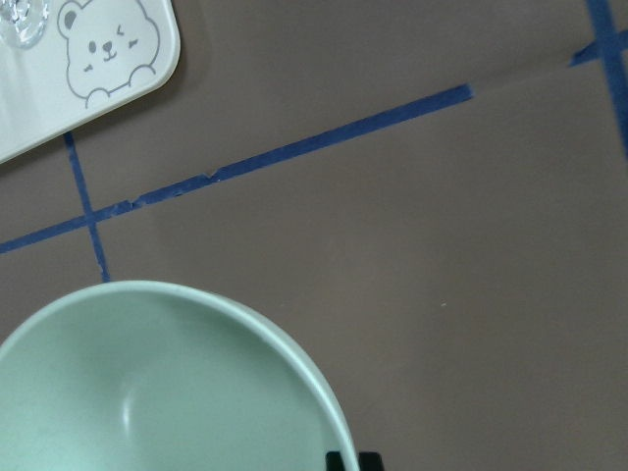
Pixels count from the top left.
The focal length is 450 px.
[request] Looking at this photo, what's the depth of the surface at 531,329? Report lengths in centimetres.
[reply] About 27.2 centimetres.
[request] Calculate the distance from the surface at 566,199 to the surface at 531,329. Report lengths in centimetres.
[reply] About 7.9 centimetres.
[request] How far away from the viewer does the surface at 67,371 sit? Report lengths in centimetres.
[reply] About 18.9 centimetres.
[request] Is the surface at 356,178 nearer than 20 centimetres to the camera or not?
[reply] No.
